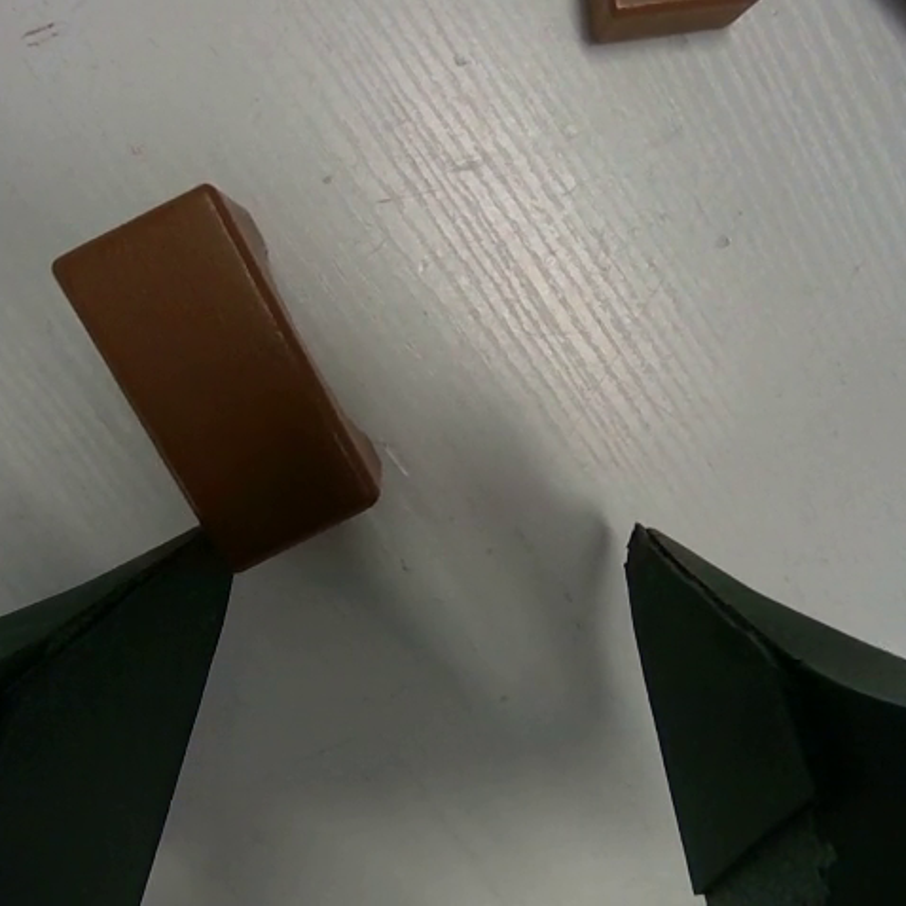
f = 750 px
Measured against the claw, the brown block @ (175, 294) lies left.
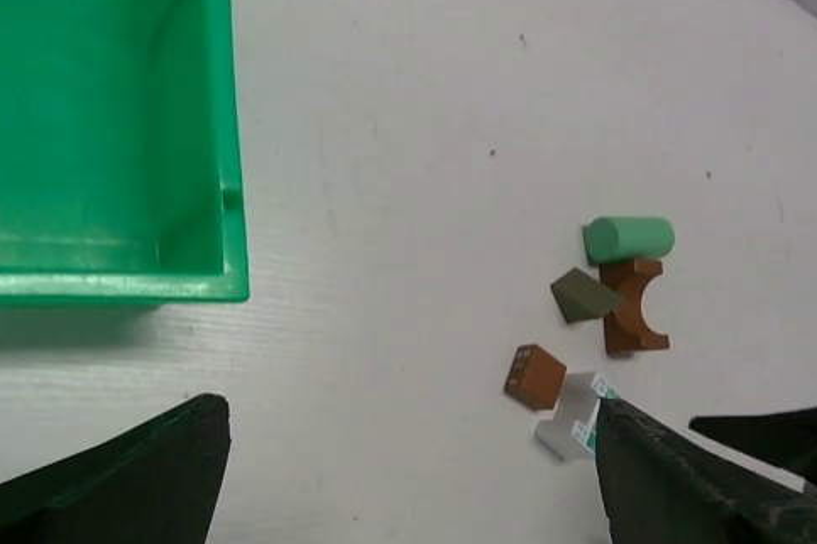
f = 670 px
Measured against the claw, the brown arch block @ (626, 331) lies right.
